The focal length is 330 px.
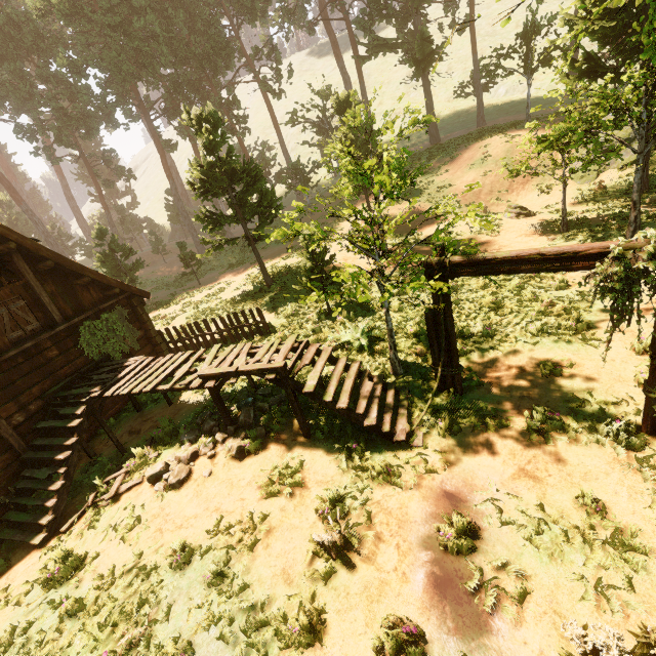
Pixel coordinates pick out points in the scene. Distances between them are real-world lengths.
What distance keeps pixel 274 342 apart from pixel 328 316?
5185mm

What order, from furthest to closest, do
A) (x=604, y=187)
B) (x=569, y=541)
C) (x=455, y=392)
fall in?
(x=604, y=187), (x=455, y=392), (x=569, y=541)

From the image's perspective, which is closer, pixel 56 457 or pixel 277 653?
pixel 277 653

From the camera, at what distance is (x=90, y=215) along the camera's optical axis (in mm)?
61812

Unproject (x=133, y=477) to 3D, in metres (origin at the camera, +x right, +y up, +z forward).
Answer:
(-4.79, -3.68, 8.09)

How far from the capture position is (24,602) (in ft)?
19.8

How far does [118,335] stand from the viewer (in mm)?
12695

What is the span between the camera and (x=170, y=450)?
338 inches

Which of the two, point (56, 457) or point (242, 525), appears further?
point (56, 457)

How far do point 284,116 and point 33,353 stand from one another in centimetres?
6791

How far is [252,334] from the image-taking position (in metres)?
14.0

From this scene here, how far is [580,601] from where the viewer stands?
13.7ft

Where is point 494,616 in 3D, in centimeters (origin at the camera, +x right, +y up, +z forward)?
(218, -378, 430)

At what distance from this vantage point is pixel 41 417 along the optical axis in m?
9.87

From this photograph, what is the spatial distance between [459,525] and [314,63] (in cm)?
9763

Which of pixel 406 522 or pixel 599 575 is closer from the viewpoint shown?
pixel 599 575

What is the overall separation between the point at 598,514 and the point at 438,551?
8.24 ft

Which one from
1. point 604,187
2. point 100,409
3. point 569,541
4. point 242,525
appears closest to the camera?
point 569,541

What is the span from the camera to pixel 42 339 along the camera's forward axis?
10109 mm

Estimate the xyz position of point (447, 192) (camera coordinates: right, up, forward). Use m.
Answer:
(9.14, 10.39, 25.09)

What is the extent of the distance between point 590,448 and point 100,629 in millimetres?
8914

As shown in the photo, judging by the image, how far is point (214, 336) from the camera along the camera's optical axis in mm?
14445

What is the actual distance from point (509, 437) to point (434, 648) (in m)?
3.86
